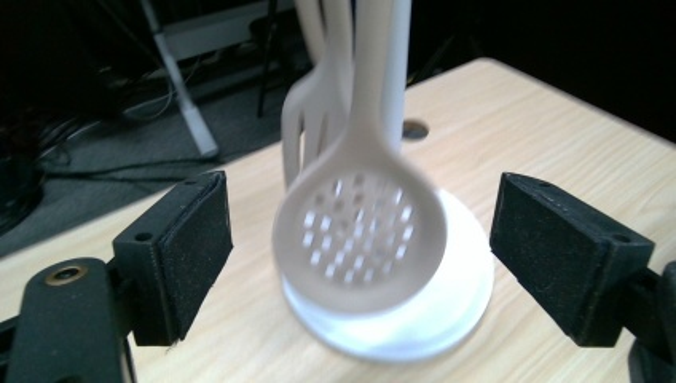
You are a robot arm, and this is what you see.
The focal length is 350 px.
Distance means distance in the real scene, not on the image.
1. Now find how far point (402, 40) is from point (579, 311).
152 mm
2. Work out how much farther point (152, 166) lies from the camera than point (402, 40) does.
1223 mm
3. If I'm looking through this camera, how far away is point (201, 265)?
86 mm
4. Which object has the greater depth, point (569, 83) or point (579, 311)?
point (569, 83)
